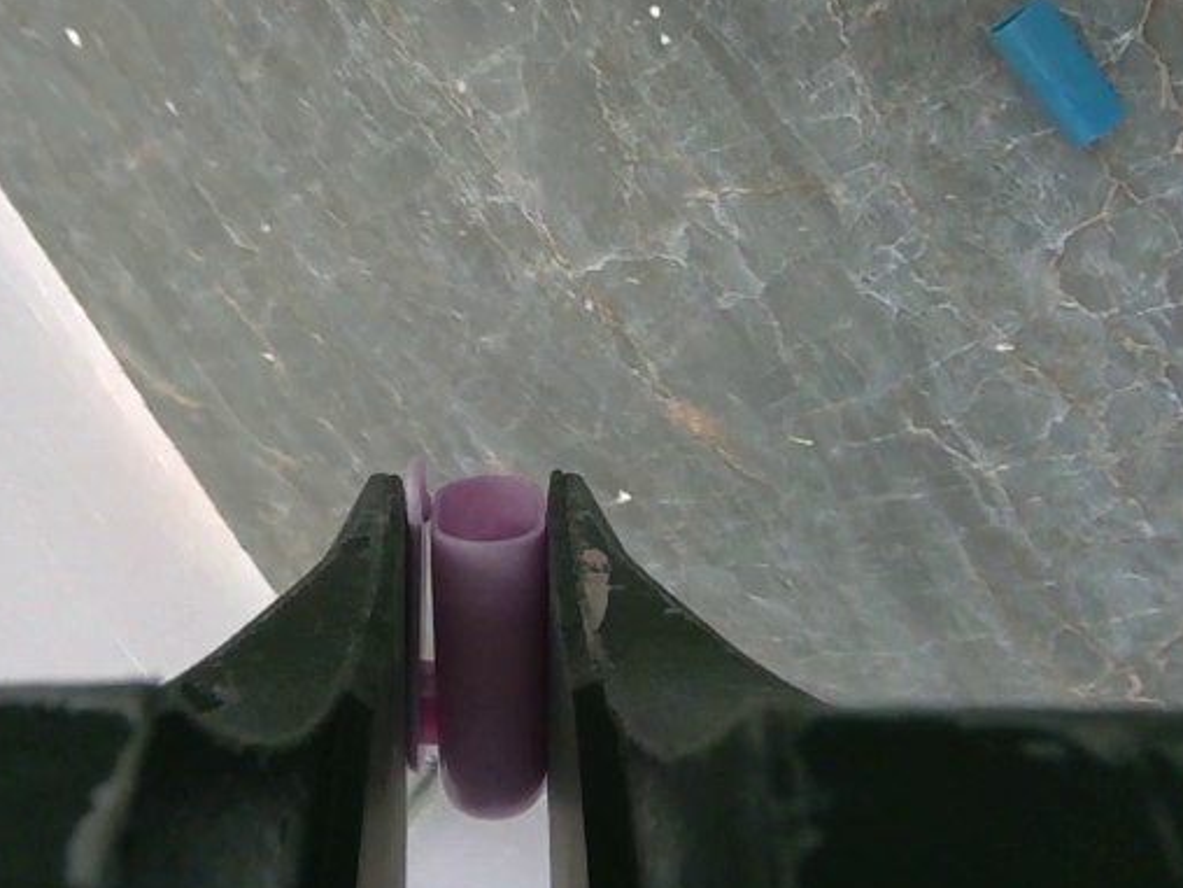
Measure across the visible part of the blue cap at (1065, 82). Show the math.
Actual size ≈ 3.1 cm
Edge pixels: (1016, 12), (1103, 136)
Size in the image = √((1103 - 1016)² + (136 - 12)²) = 151 px
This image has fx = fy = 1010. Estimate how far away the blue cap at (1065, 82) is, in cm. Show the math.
Depth = focal length × actual size / size in the image = 1010 × 3.1 / 151 = 20.7 cm
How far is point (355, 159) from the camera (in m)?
0.353
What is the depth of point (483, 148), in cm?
31.4
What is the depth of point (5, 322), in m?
0.560
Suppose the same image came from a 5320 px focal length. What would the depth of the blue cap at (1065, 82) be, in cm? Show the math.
Depth = focal length × actual size / size in the image = 5320 × 3.1 / 151 = 109.2 cm
